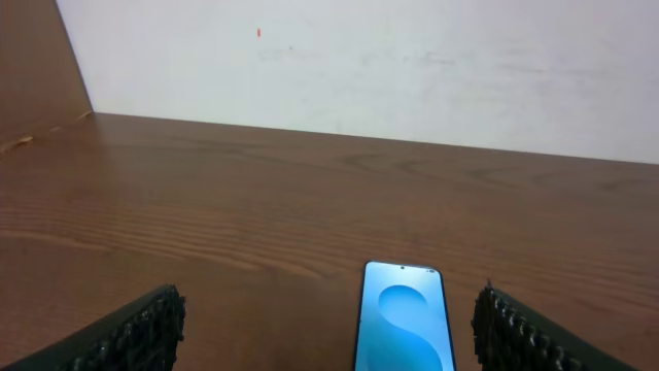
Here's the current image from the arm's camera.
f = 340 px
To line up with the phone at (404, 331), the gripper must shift right.
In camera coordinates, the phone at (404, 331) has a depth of 27cm.
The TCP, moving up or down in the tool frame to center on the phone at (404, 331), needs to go 15cm down.
